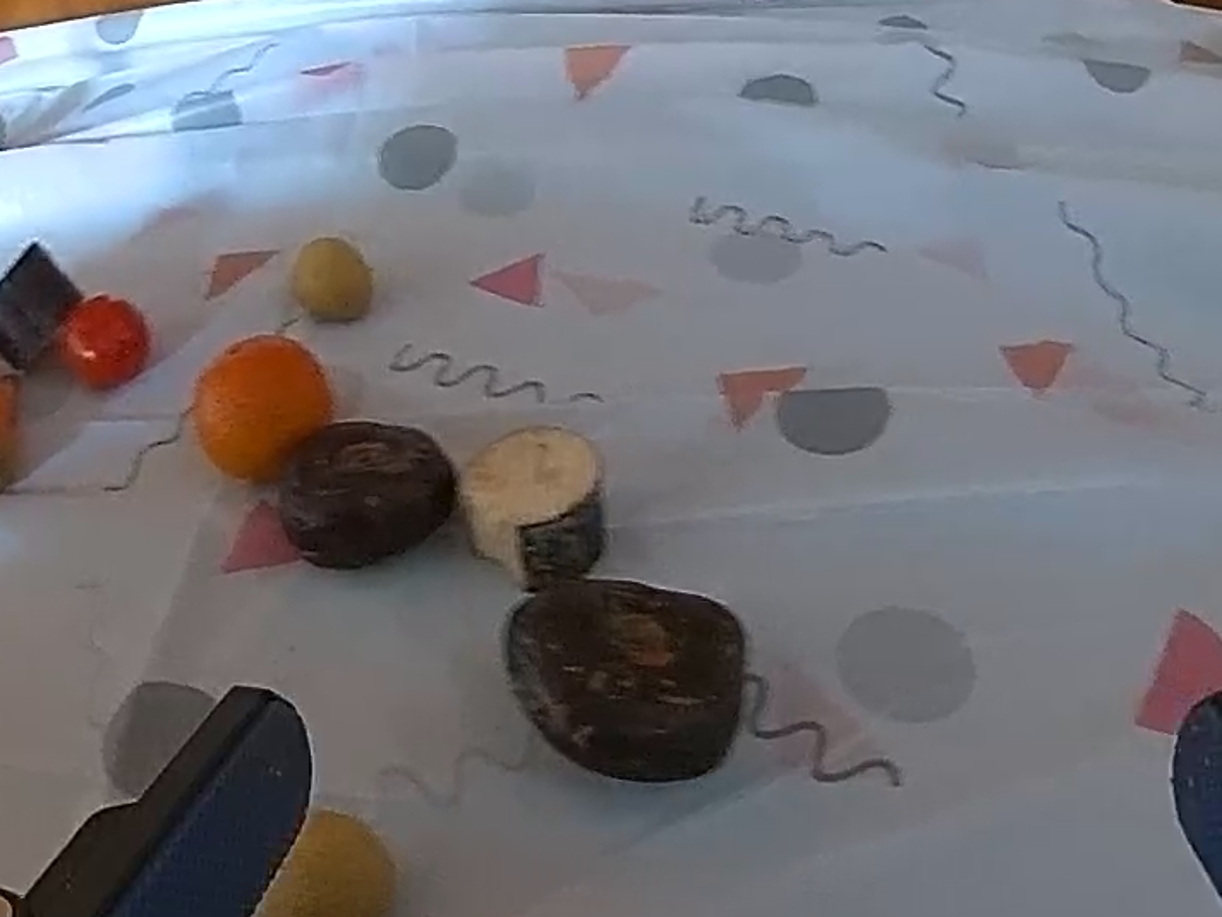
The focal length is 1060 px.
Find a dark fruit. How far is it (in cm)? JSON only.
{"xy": [630, 675], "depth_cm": 19.1}
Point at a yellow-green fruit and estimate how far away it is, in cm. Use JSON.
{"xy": [330, 874], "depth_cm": 16.2}
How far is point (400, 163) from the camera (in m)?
0.38
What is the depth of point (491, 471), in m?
0.24
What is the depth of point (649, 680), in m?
0.19
